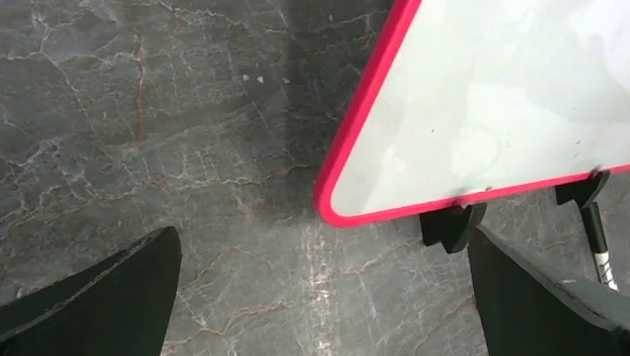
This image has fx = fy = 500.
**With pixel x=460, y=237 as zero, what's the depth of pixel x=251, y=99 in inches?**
-1.5 inches.

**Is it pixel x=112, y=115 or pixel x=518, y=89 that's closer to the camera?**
Pixel x=112, y=115.

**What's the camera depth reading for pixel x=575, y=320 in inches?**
3.3 inches.

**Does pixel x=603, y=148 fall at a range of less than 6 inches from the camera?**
No.

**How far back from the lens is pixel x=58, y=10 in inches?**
6.9 inches.

